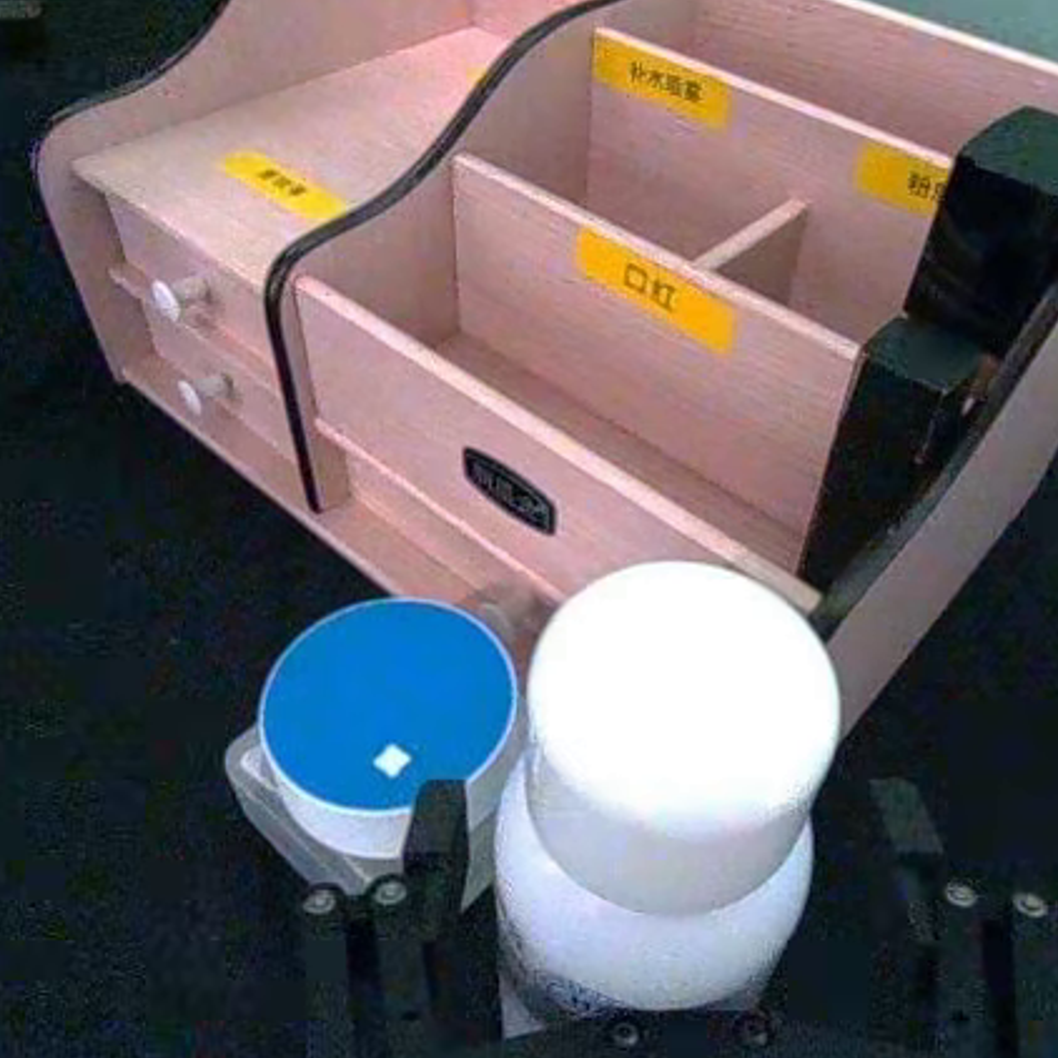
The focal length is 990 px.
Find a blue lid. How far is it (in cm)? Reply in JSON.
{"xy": [389, 698], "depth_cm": 20.4}
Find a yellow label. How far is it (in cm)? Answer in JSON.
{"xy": [630, 274], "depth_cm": 24.6}
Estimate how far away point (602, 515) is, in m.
0.21
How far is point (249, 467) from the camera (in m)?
0.32
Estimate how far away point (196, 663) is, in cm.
27.1
